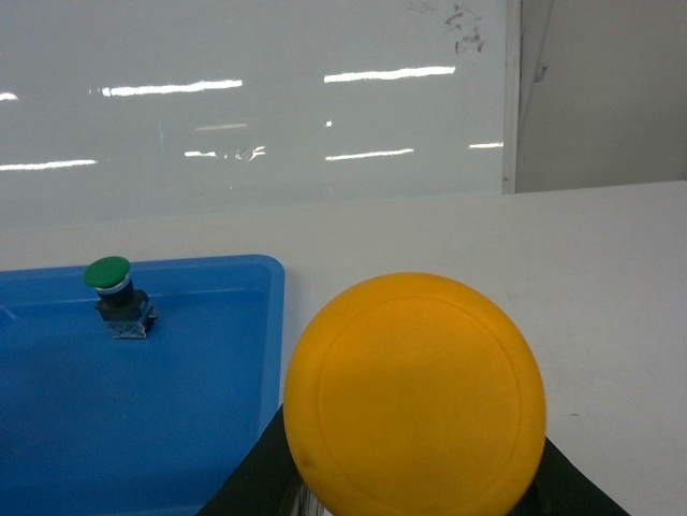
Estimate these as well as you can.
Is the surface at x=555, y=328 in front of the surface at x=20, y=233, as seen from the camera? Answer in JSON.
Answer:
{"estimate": true}
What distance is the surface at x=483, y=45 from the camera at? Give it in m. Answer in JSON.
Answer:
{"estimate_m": 0.572}
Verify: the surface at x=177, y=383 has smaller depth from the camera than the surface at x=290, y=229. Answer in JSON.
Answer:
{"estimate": true}
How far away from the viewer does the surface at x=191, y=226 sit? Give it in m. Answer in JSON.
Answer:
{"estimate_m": 0.568}
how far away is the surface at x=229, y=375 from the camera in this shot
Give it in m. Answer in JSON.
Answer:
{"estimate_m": 0.374}
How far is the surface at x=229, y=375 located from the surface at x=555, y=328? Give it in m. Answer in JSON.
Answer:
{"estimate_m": 0.312}
